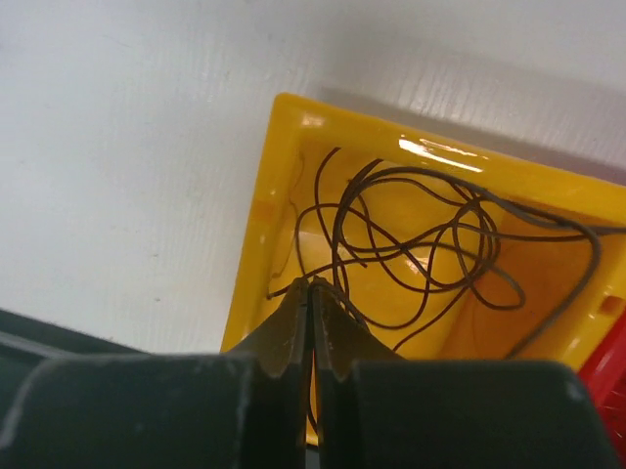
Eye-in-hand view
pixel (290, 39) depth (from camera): 168 mm
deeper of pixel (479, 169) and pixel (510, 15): pixel (510, 15)
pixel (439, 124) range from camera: 175 mm
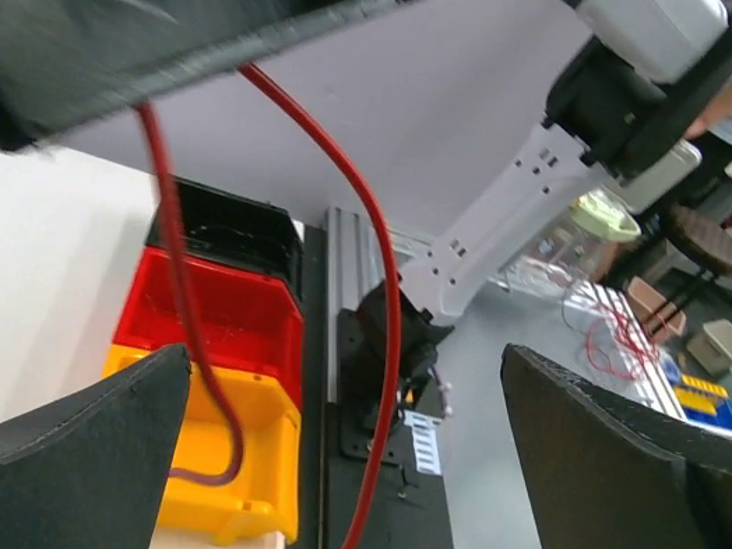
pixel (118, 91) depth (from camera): 77 mm
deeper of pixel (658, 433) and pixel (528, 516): pixel (528, 516)
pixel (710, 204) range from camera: 2558 mm
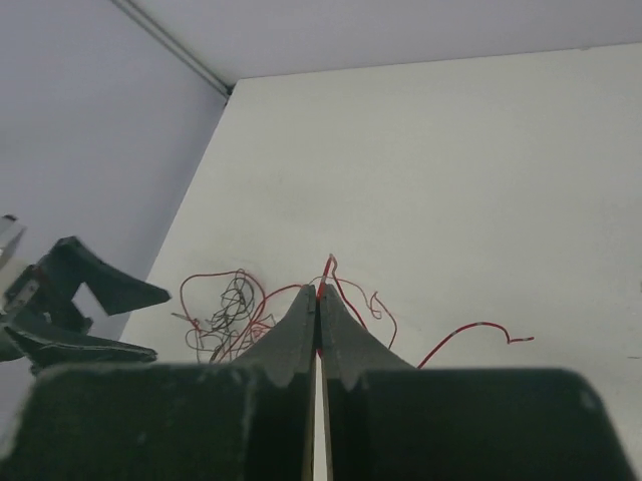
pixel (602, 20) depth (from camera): 445 mm
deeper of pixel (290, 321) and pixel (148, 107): pixel (148, 107)
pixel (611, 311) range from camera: 380 mm
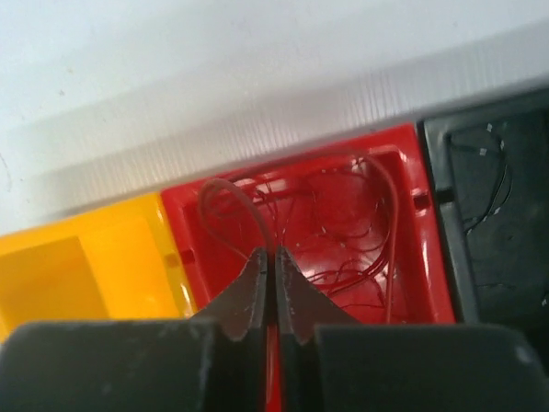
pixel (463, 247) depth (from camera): 157 mm
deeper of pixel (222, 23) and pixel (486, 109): pixel (222, 23)
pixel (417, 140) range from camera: 152 mm
